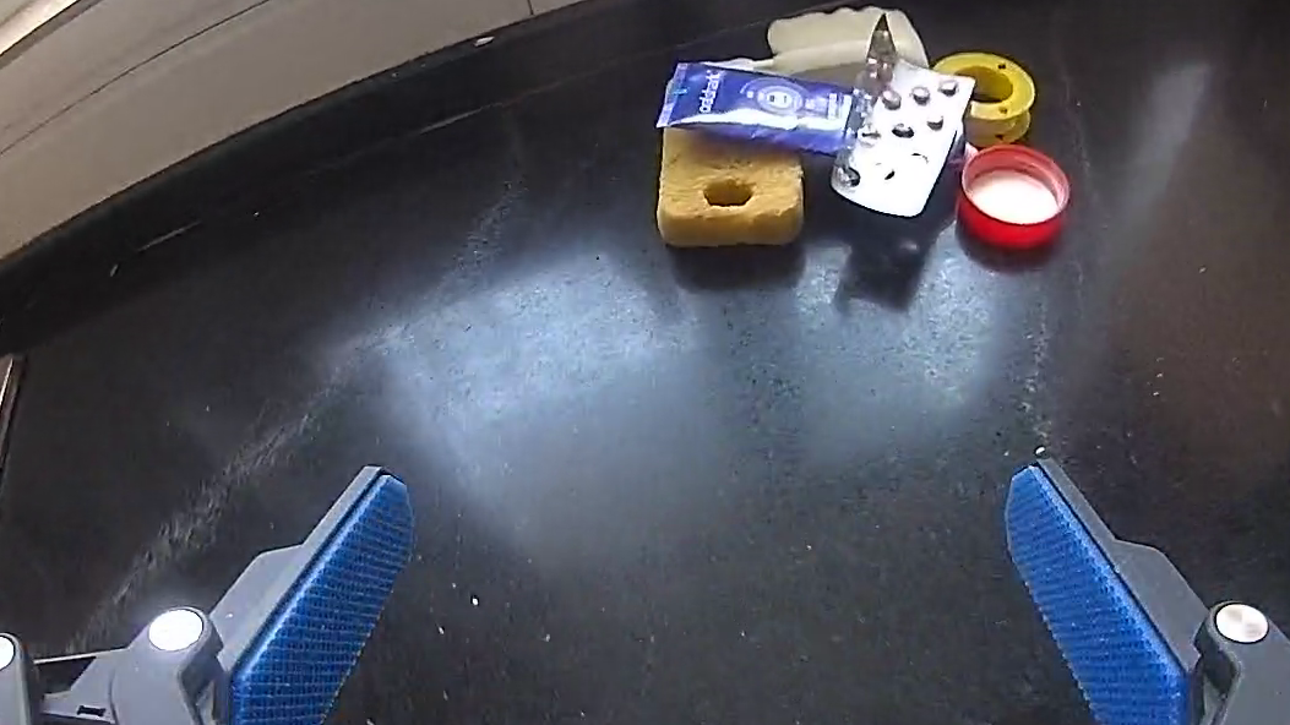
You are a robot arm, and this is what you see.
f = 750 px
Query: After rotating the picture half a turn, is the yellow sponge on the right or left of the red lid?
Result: right
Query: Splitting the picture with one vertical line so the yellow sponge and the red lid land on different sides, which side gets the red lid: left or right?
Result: right
